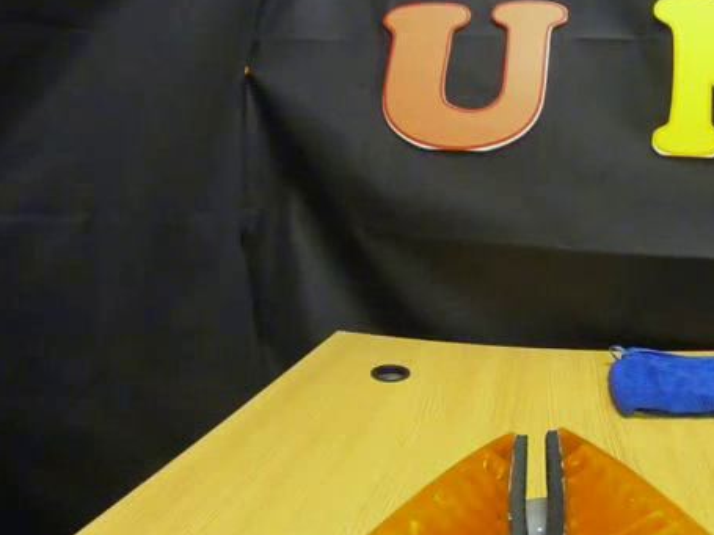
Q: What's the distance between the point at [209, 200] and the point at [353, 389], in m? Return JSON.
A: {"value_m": 0.457}
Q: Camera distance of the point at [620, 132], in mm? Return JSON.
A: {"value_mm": 637}
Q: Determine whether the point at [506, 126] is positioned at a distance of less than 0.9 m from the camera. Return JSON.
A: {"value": true}
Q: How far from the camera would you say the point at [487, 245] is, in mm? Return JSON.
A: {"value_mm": 740}
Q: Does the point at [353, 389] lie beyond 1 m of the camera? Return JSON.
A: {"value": false}
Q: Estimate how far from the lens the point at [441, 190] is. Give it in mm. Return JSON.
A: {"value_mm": 760}
